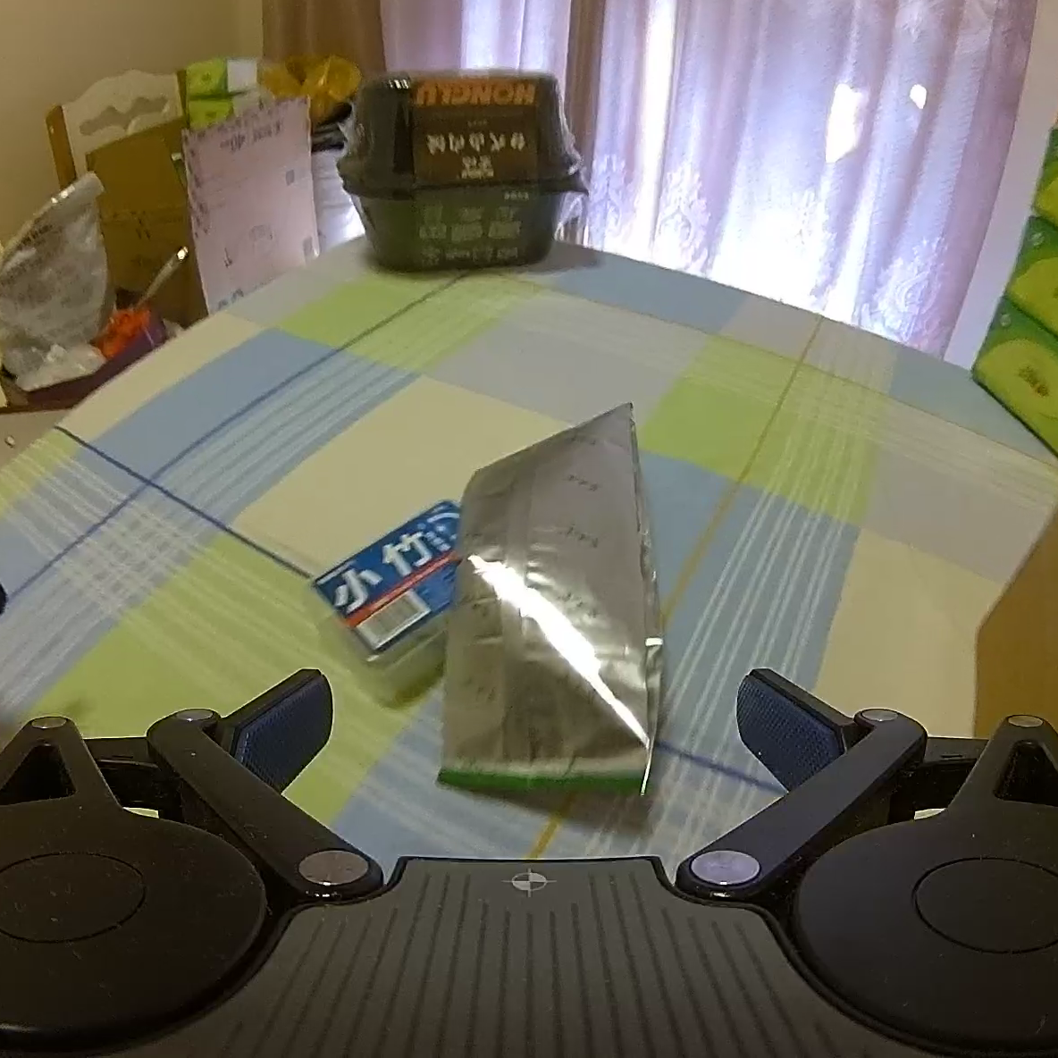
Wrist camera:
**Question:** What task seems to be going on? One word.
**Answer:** Grasping

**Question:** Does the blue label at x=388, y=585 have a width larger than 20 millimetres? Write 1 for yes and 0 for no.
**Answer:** 1

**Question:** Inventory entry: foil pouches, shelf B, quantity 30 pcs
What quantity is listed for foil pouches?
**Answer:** The listed quantity is 30 pcs.

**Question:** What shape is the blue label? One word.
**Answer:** Rectangular

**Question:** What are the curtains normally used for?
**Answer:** Covering a window

